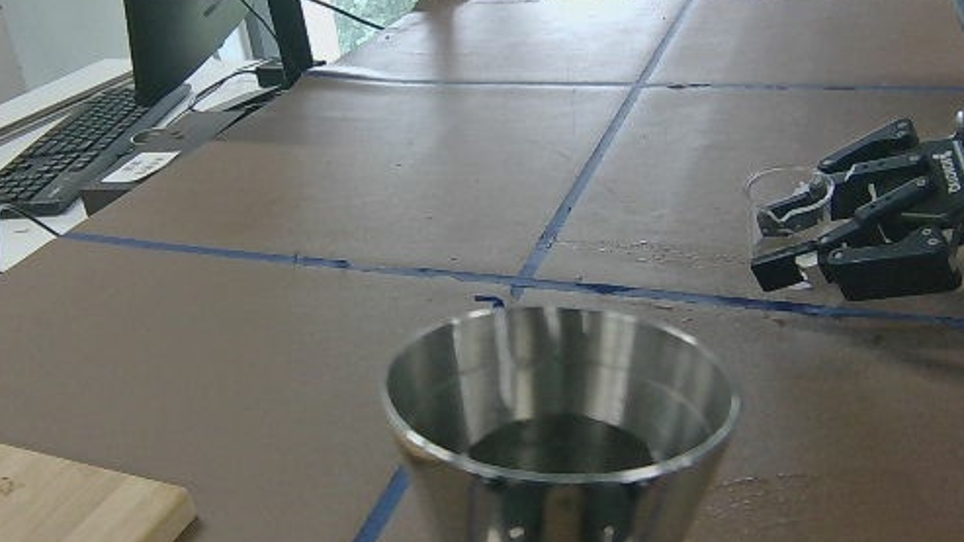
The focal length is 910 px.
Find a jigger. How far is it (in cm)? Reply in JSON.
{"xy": [564, 433], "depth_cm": 21.4}
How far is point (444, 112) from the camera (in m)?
0.924
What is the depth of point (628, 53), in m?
1.040
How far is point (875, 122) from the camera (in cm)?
78.6
